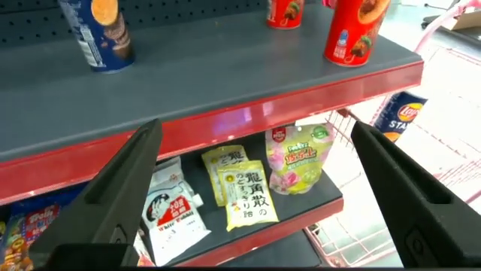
Is the width of the snack bags at pixel (244, 184) above 0.064m? Format: JSON
Answer:
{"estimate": true}
How far back from the lens is the snack bags at pixel (244, 184)? Report lengths in m. No need to be exact. Format: JSON
Answer:
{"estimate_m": 0.68}
